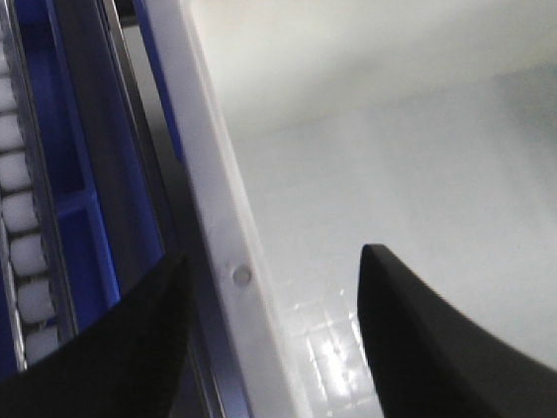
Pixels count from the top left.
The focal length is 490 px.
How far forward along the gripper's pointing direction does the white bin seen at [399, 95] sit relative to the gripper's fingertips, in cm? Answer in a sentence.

Depth-wise, along the approach, the white bin seen at [399, 95] lies in front of the fingers by 31.8 centimeters.

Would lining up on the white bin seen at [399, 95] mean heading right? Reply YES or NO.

YES

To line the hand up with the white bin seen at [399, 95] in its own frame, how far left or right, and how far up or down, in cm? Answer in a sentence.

The in-plane displacement from the gripper axis to the white bin seen at [399, 95] amounts to 11.4 centimeters to the right and 3.6 centimeters down.

